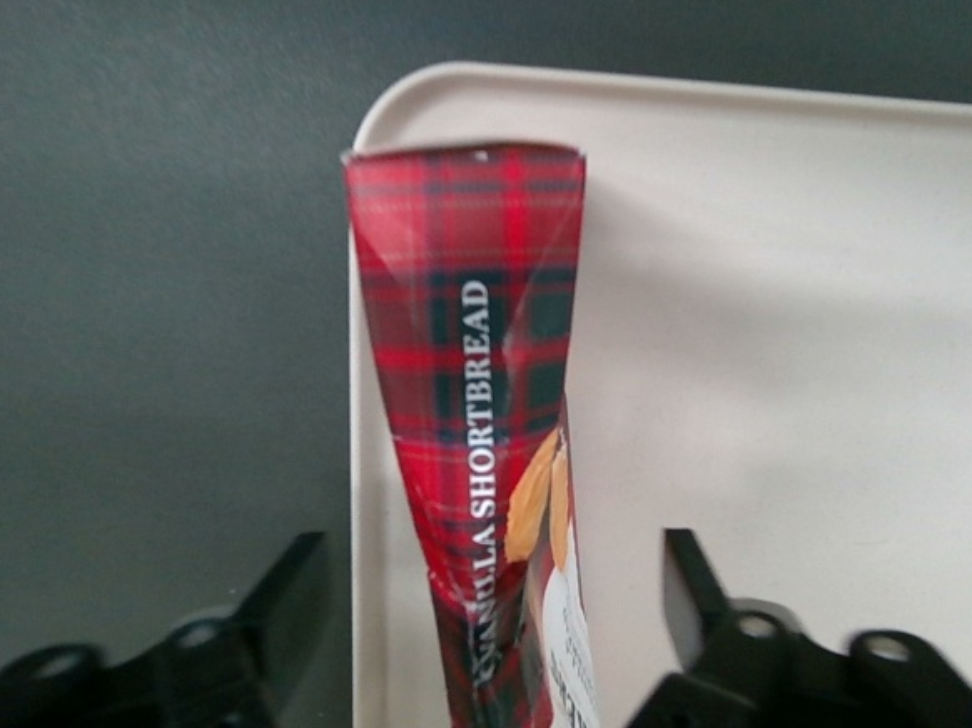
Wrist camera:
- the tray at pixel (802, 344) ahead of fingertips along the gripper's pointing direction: 2.9 in
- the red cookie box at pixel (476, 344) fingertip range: 3.3 in
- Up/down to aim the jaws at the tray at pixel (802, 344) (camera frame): up
